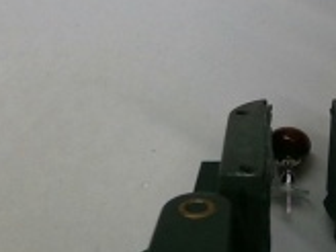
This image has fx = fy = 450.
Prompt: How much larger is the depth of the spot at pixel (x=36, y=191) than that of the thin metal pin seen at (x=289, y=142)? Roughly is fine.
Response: 36 mm

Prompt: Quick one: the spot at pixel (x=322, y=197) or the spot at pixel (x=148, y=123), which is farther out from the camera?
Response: the spot at pixel (x=148, y=123)

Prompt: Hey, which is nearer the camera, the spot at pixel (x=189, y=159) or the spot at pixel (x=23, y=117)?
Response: the spot at pixel (x=189, y=159)

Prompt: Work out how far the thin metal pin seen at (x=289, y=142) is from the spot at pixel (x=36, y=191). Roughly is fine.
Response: 71 mm

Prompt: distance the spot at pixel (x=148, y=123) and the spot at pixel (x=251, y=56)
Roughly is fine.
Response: 36 mm

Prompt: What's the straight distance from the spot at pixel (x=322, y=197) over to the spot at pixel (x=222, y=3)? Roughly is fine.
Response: 73 mm

